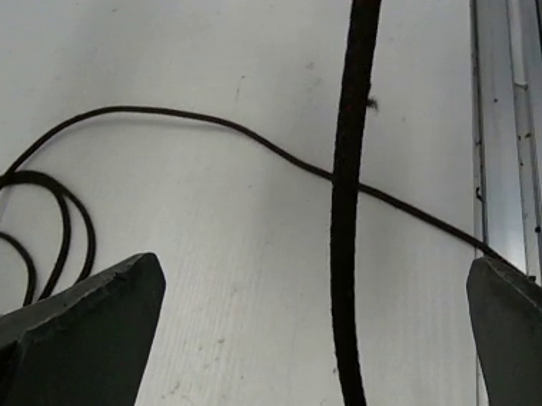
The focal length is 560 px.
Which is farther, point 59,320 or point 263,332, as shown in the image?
point 263,332

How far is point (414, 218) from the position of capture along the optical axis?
0.991 ft

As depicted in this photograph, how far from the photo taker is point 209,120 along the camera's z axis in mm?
382

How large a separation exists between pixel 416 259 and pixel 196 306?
12.5 centimetres

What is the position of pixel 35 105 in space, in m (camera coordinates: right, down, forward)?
(-0.178, -0.075, 0.448)

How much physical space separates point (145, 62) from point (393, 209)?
0.23 m

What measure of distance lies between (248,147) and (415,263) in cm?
13.4

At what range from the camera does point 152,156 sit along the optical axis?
38.5cm

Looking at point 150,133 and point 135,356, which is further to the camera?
point 150,133

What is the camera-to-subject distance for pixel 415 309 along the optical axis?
0.28 meters

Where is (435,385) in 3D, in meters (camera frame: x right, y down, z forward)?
(0.078, 0.086, 0.258)

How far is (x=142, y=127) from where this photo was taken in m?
0.40

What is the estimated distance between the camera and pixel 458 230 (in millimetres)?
288

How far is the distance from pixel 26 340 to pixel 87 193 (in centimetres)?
30.6

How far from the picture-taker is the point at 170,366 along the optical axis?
30.8 centimetres

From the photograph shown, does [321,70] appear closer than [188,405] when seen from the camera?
No

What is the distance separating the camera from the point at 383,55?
1.189ft

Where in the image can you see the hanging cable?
(343, 218)
